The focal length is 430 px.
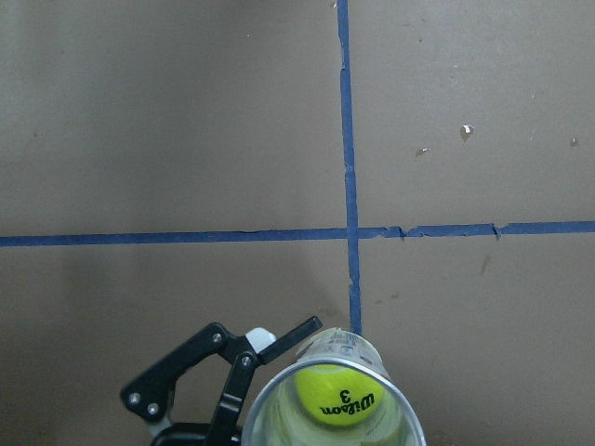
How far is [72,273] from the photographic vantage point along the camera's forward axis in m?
0.417

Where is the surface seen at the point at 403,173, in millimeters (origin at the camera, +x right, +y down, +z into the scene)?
(97, -45, 398)

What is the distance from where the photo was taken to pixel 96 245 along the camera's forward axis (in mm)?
418

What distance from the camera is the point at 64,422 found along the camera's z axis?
0.397 m

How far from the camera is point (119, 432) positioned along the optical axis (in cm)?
39.0

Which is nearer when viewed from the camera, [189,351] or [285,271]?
[189,351]

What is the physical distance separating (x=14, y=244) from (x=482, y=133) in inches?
18.33

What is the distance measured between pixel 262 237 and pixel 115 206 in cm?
15.0

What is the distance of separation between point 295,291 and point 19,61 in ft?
1.254

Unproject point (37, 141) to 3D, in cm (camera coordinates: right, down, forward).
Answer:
(-26.8, -8.2, 44.1)

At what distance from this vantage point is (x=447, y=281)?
380 mm

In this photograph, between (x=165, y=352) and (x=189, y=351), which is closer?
(x=189, y=351)

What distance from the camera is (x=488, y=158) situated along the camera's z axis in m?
0.392

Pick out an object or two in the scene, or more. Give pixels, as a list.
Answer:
- tennis ball (338, 398)

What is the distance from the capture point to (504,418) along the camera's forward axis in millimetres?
359

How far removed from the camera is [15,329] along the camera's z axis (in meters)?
0.415

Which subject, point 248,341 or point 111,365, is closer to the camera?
point 248,341
